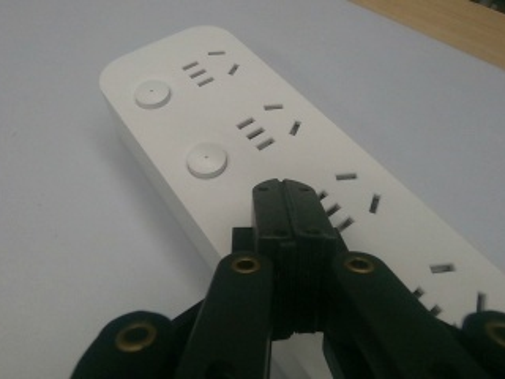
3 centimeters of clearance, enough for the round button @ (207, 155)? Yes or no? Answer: Yes
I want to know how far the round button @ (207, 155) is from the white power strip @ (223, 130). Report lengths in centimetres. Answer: Approximately 1.4 centimeters.
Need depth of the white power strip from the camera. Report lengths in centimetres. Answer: Roughly 13.1 centimeters.
